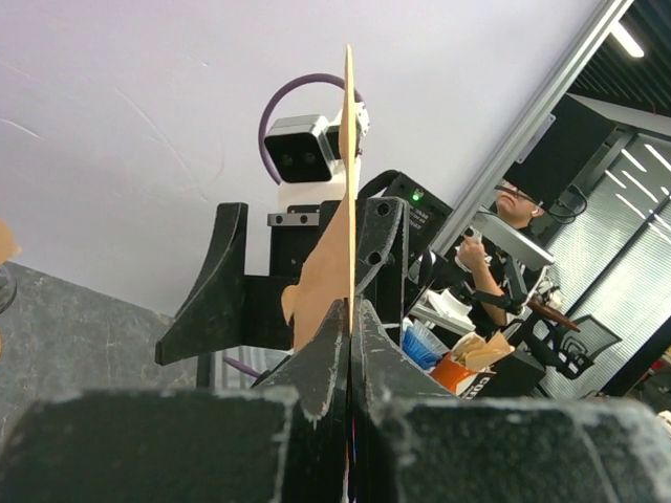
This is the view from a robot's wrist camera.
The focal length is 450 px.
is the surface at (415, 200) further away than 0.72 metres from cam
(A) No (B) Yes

(A)

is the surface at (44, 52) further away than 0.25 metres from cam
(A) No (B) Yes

(B)

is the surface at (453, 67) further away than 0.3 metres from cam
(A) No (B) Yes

(B)

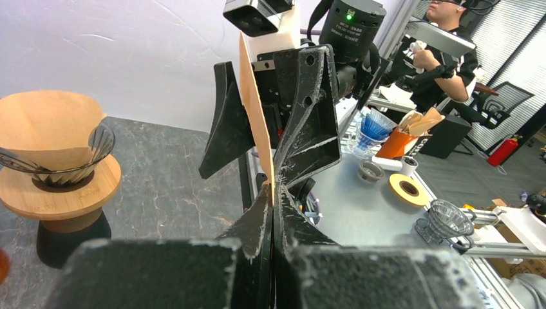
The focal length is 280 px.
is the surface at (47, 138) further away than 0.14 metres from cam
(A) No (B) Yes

(B)

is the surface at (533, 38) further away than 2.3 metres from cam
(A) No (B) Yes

(B)

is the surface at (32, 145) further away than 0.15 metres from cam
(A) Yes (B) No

(A)

